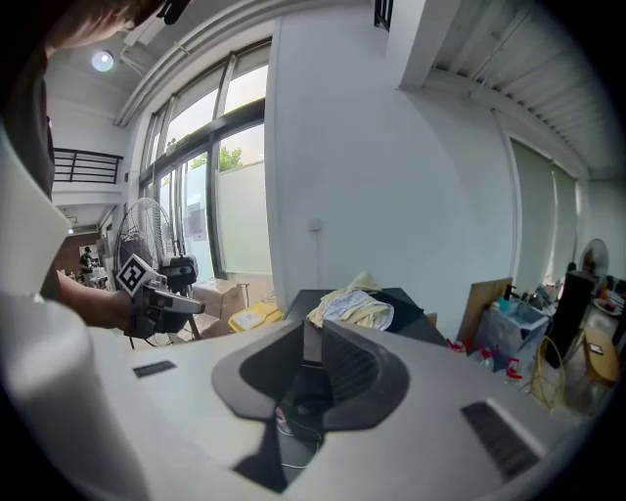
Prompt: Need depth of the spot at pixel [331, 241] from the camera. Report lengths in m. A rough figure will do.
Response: 1.07 m

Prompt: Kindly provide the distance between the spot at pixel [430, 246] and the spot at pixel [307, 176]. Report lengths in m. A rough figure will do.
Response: 1.06 m

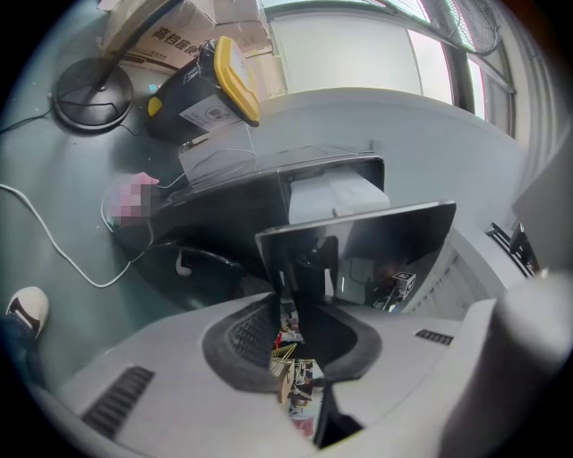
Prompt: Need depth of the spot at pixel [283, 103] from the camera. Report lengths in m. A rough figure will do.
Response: 0.62 m

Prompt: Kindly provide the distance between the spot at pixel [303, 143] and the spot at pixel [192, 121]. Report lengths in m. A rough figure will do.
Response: 0.64 m

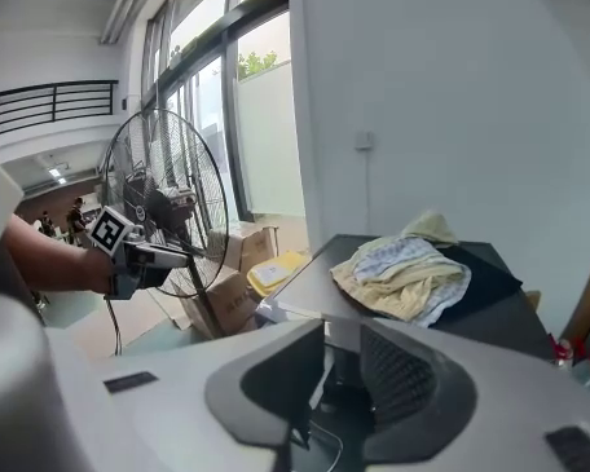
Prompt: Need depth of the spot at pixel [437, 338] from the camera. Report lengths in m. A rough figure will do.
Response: 0.07 m

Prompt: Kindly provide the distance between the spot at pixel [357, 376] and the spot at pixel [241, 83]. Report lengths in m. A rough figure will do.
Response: 2.19 m

